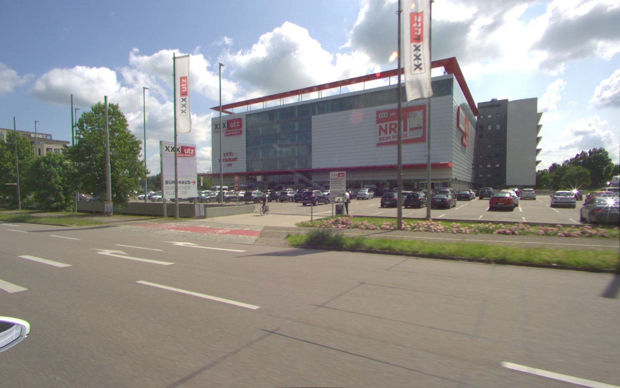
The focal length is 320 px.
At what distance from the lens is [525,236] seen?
38.3 ft

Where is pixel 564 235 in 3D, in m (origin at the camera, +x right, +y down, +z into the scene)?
(8.89, 1.21, 11.07)

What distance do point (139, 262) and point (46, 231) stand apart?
12.7m

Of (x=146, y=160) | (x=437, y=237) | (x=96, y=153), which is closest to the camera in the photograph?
(x=437, y=237)

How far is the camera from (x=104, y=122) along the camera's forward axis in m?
28.4

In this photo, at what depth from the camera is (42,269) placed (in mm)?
7393

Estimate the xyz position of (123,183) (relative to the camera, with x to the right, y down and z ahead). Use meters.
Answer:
(-17.05, -1.44, 28.90)

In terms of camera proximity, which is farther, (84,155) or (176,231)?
(84,155)

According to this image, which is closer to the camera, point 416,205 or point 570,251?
point 570,251

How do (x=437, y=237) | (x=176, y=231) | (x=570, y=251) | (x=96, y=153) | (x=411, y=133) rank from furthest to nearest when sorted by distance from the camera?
1. (x=411, y=133)
2. (x=96, y=153)
3. (x=176, y=231)
4. (x=437, y=237)
5. (x=570, y=251)

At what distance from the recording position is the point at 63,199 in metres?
36.7

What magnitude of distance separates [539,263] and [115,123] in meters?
33.6

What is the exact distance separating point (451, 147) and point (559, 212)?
44.9m

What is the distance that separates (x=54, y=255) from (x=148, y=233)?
697 cm

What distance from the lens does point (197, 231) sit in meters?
16.5

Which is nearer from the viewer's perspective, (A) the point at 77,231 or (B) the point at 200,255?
(B) the point at 200,255

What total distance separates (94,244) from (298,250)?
313 inches

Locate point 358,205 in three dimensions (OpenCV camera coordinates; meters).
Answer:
(5.63, 0.58, 37.32)

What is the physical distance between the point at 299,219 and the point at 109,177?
17.3 meters

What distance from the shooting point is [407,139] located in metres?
72.2

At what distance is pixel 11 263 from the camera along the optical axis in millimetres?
8133

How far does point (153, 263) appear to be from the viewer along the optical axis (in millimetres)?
8236

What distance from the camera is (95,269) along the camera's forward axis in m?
7.35
